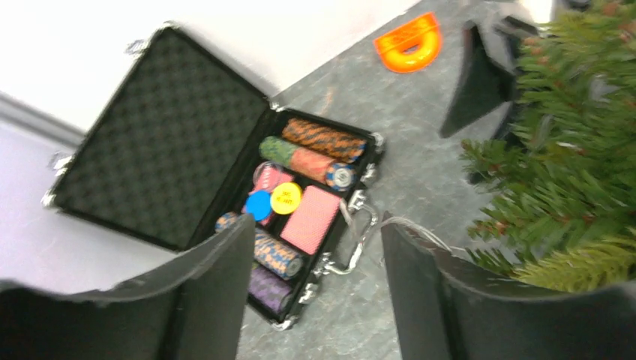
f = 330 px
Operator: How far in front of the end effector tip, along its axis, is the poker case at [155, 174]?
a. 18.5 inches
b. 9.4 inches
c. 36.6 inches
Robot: b
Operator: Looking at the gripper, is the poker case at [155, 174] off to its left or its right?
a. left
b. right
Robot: a
